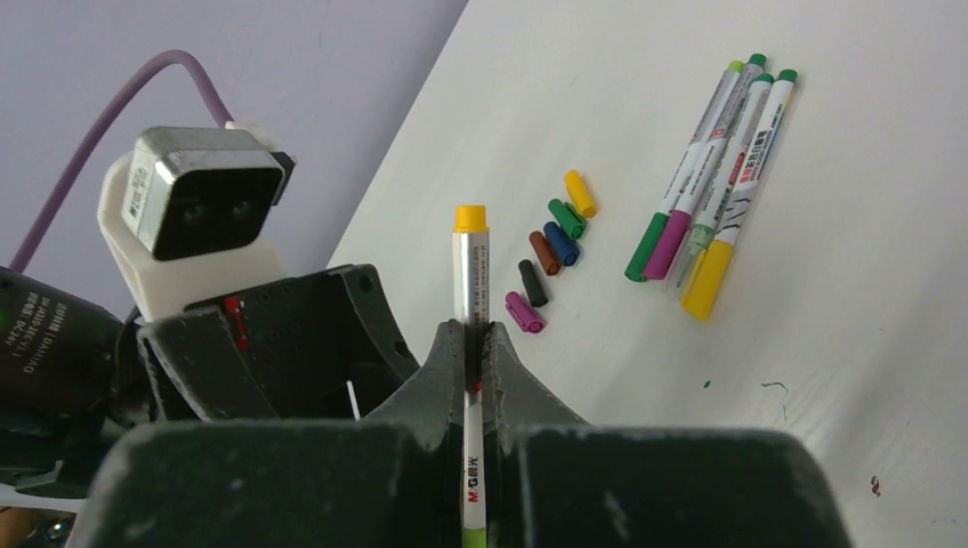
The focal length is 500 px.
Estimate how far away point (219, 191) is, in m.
0.17
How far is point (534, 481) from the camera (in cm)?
3.4
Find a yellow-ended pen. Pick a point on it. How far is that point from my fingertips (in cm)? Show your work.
Where the fingertips would meet: pixel (476, 331), depth: about 15.0 cm
Yellow-ended pen: pixel (710, 267), depth: about 24.9 cm
Forward = object depth - fingertip depth = 24.9 - 15.0 = 9.9 cm
Right of the fingertips: about 11.8 cm
Down from the fingertips: about -2.1 cm
Distance = sqrt(forward^2 + right^2 + down^2) = sqrt(9.9^2 + 11.8^2 + (-2.1)^2) = 15.5 cm
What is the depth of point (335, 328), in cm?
20.9
